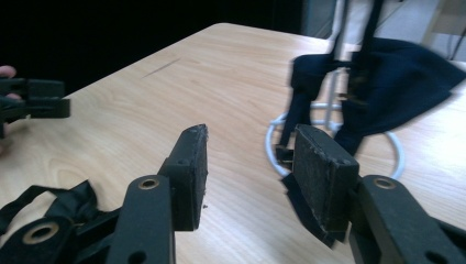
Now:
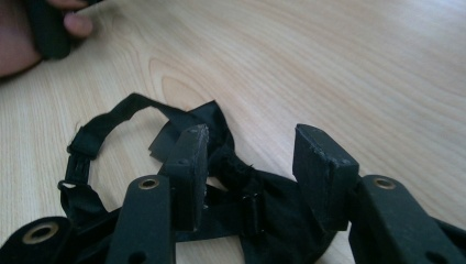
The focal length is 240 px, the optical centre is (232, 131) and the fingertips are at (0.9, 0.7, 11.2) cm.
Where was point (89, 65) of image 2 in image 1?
[2, 173]
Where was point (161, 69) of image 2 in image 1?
[58, 166]
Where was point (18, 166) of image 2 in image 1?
out of view
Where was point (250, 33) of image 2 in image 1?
[119, 132]
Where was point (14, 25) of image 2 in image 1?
out of view
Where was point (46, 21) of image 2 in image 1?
out of view
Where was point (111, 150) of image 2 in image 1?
[17, 225]
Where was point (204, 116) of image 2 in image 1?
[80, 190]
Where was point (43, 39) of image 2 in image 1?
out of view
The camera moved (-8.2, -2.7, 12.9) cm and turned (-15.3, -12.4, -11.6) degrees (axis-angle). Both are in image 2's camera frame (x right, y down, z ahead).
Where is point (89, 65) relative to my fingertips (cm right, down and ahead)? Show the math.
In image 1: (2, 173)
Lens distortion: small
Corrected for the turn = (2, 173) rotated by (15.3, 12.4, 11.6) degrees = (86, 72)
Shift in y = 72 - 65 = 7 px, too small to triangulate
Estimated depth ≈ 20.3 cm
Right of the camera ≈ -12.2 cm
Down from the camera ≈ -5.7 cm
Offset = (right, down, depth) - fingertips = (-12.2, -5.7, 20.3) - (0.9, 0.7, 11.2) = (-13.1, -6.4, 9.1) cm
Between the fingers? no
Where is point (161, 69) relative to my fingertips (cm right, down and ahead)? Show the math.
In image 1: (58, 166)
Lens distortion: small, but there's too little parallax to triangulate reliably
Estimated depth ≈ 18.5 cm
Right of the camera = (x - centre x) * depth / focal length = (161 - 232) * 18.5 / 240 = -5.5 cm
Down from the camera = (y - centre y) * depth / focal length = (69 - 131) * 18.5 / 240 = -4.8 cm
Offset = (right, down, depth) - fingertips = (-5.5, -4.8, 18.5) - (0.9, 0.7, 11.2) = (-6.4, -5.5, 7.3) cm
Between the fingers? no
